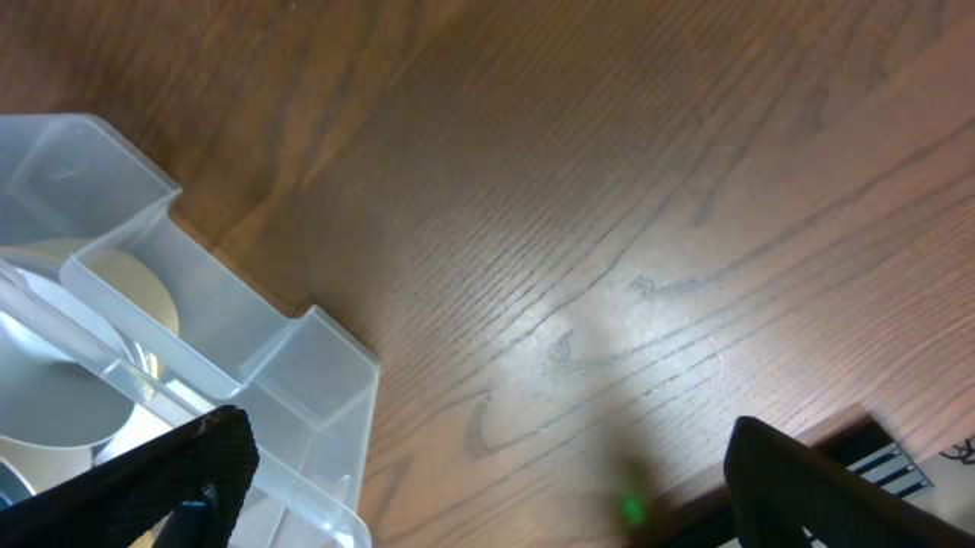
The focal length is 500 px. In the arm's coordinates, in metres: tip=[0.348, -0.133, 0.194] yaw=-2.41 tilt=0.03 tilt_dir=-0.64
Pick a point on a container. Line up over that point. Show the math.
Container: pixel (127, 306)
Where the gripper would land: (487, 193)
Error right in the image ≈ -0.156 m
Error up in the image ≈ -0.028 m
Image right, in the arm's axes = (cos(yaw), sin(yaw)) = (cos(-2.41), sin(-2.41)) = (-0.744, -0.668)
Image up, in the arm's axes = (-sin(yaw), cos(yaw)) = (0.668, -0.744)
Move = error right · image right + error up · image up = -0.156 · (-0.744, -0.668) + (-0.028) · (0.668, -0.744) = (0.097, 0.125) m
Target = tip + move = (0.348, -0.133) + (0.097, 0.125) = (0.445, -0.008) m
Length of the move = √(0.097² + 0.125²) = 0.158 m
Lined up before the move (within 0.02 m)? 0.158 ≥ 0.02, so no
